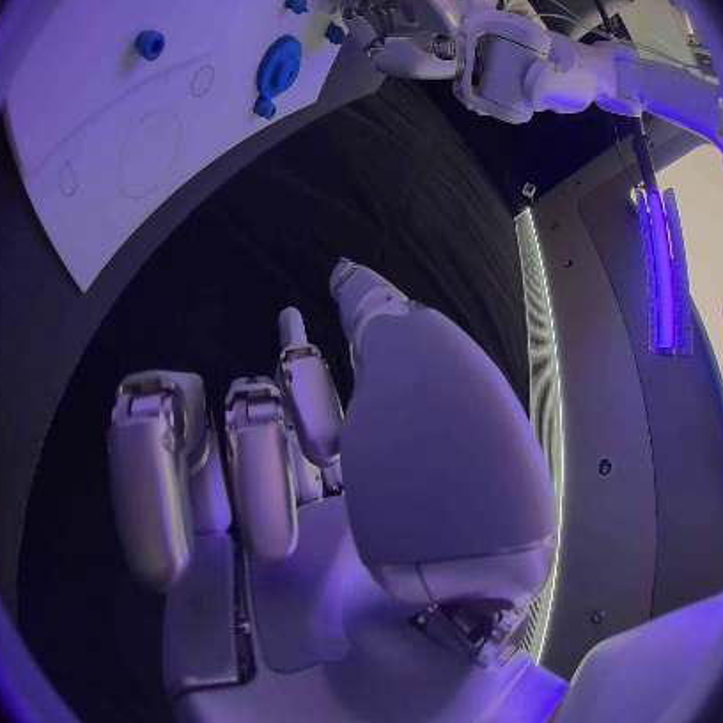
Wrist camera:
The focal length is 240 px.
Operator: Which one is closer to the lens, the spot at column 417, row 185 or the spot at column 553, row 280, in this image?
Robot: The spot at column 417, row 185.
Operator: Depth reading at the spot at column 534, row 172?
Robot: 7.2 feet.
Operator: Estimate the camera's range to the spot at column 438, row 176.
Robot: 4.7 feet.
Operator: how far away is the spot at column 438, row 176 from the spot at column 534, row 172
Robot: 6.6 feet.
